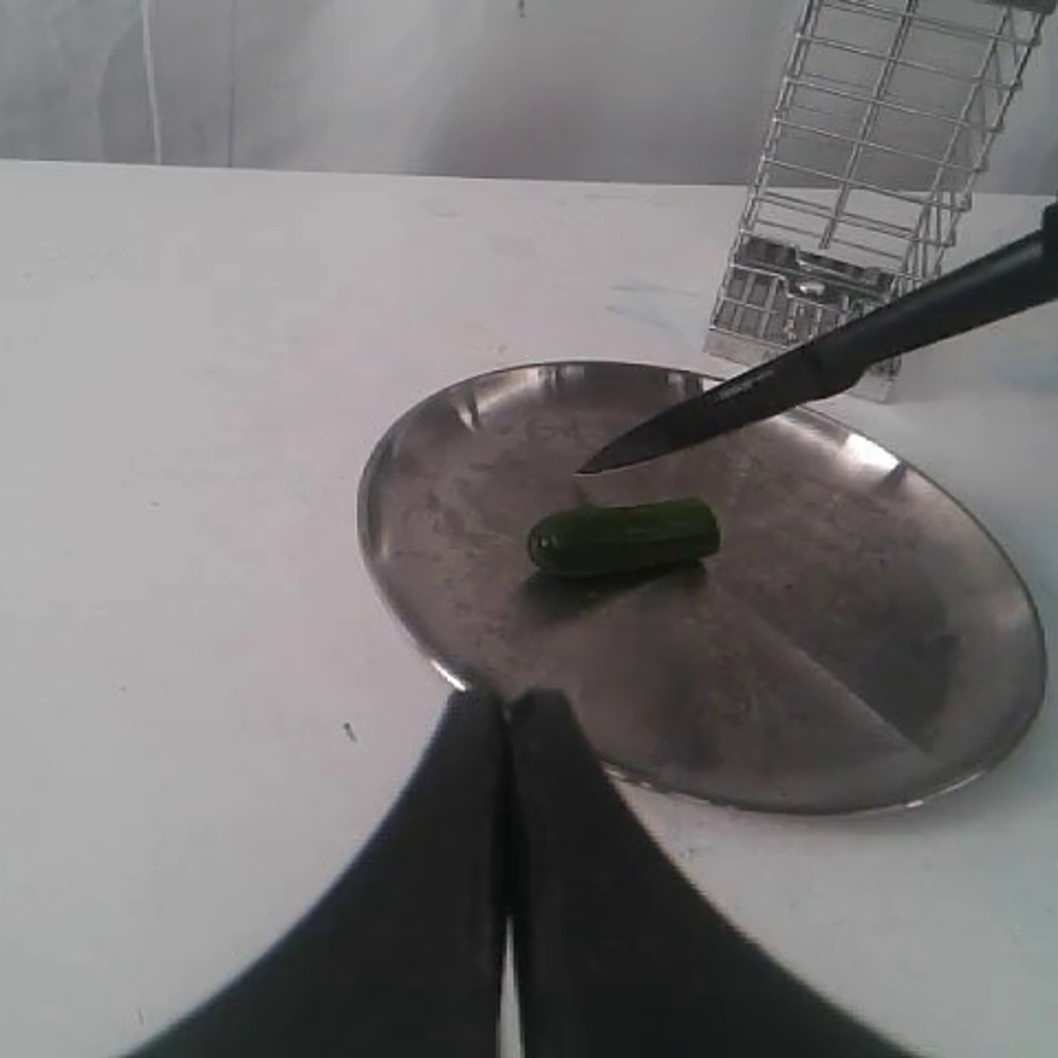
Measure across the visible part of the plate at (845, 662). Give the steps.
Real size ≈ 25.3 cm
Edge pixels: (364, 474), (1040, 704)
Size in pixels = √((1040 − 364)² + (704 − 474)²) = 714 px
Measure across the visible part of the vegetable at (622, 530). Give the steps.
Real size ≈ 2.4 cm
Edge pixels: (620, 508), (626, 572)
Size in pixels = √((626 − 620)² + (572 − 508)²) = 64 px
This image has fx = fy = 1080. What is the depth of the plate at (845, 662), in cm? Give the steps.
Distance from the camera = focal length × real size ÷ size in pixels = 1080 × 25.3 ÷ 714 = 38.3 cm
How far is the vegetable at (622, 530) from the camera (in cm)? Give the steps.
Distance from the camera = focal length × real size ÷ size in pixels = 1080 × 2.4 ÷ 64 = 40.5 cm
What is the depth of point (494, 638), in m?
0.371
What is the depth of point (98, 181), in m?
0.649
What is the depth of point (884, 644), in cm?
40.0
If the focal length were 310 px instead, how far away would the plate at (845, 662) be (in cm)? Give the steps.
Distance from the camera = focal length × real size ÷ size in pixels = 310 × 25.3 ÷ 714 = 11.0 cm
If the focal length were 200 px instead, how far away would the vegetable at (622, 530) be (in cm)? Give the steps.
Distance from the camera = focal length × real size ÷ size in pixels = 200 × 2.4 ÷ 64 = 7.5 cm
